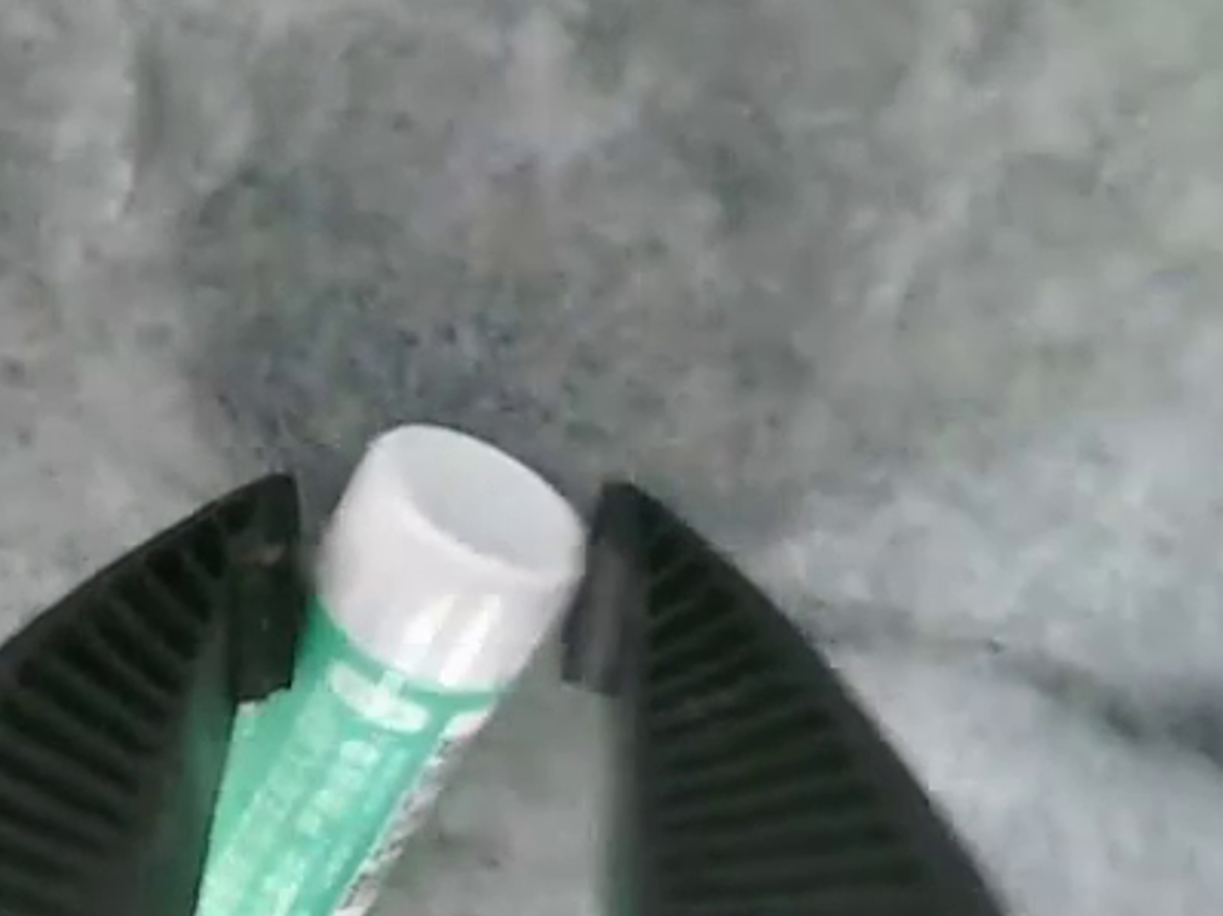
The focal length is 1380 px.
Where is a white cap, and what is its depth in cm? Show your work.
Location: (421, 623)
Edges: (338, 505), (560, 616)
Apparent size = √((560 - 338)² + (616 - 505)²) = 248 px
Actual size ≈ 2.2 cm
Depth = focal length · actual size / apparent size = 1380 · 2.2 / 248 = 12.2 cm
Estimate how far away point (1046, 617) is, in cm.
12.9
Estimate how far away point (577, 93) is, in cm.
11.4
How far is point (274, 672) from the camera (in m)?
0.121
